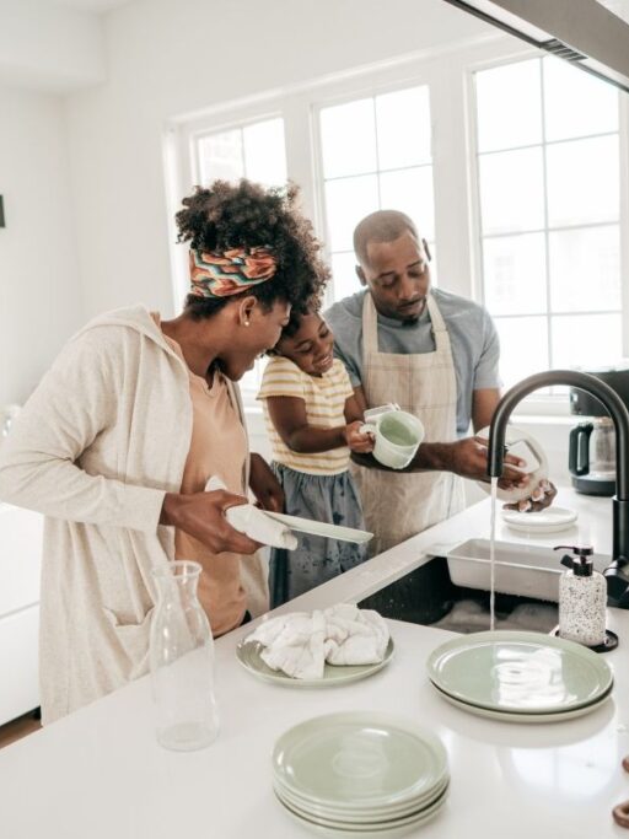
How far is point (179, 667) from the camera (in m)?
1.124
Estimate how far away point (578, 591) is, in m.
1.308
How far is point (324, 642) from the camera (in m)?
1.299
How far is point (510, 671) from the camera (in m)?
1.198
